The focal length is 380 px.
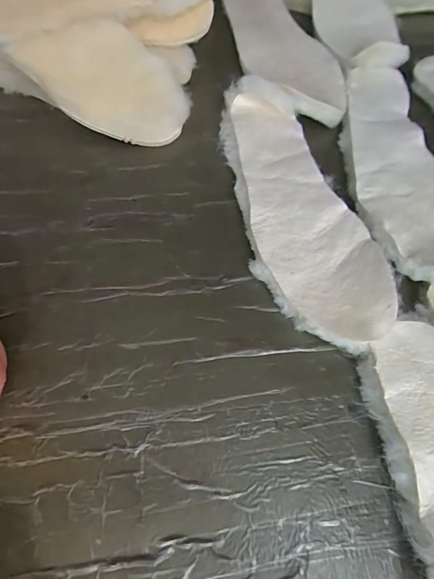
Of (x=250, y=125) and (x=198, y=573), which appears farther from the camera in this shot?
(x=250, y=125)

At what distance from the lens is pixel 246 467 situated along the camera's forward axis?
0.25 metres

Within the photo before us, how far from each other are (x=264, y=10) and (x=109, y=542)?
522 mm

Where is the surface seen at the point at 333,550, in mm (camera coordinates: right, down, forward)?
(72, 162, 234)

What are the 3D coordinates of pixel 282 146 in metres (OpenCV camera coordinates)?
(0.063, -0.137, 0.362)

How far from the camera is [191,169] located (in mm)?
365

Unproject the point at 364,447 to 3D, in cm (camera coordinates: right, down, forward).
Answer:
(10.2, 11.0, 26.3)

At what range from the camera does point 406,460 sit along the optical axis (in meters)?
0.24

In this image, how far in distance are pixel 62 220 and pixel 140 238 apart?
0.07 meters

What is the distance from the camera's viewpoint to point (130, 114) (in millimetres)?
349

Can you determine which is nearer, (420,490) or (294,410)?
(420,490)

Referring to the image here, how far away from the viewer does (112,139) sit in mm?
366

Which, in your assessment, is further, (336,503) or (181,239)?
(181,239)

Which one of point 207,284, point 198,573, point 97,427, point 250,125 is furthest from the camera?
point 250,125

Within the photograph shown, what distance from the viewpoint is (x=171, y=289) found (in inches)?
12.11

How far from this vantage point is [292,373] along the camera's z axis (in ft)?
0.93

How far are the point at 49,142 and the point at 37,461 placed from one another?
0.946 feet

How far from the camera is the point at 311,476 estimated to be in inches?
9.95

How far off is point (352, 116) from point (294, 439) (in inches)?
12.47

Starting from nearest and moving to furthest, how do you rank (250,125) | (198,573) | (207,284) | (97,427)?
(198,573) → (97,427) → (207,284) → (250,125)

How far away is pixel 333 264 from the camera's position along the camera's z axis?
0.31 m

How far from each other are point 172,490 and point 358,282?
0.20 meters

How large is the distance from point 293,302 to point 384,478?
13.4 cm
